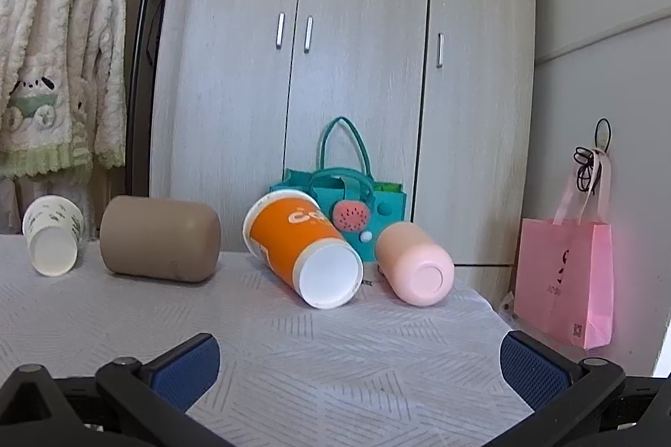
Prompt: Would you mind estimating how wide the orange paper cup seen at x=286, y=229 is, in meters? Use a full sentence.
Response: The orange paper cup seen at x=286, y=229 is roughly 0.066m across.

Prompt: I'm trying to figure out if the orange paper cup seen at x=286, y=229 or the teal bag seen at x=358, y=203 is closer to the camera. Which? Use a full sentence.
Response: Out of the orange paper cup seen at x=286, y=229 and the teal bag seen at x=358, y=203, closest to the camera is the orange paper cup.

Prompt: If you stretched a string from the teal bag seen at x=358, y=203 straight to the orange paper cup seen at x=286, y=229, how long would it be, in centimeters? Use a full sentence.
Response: The distance from the teal bag seen at x=358, y=203 to the orange paper cup seen at x=286, y=229 is 53.2cm.

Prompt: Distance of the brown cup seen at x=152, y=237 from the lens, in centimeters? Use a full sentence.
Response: From the lens, the brown cup seen at x=152, y=237 is about 36.2cm away.

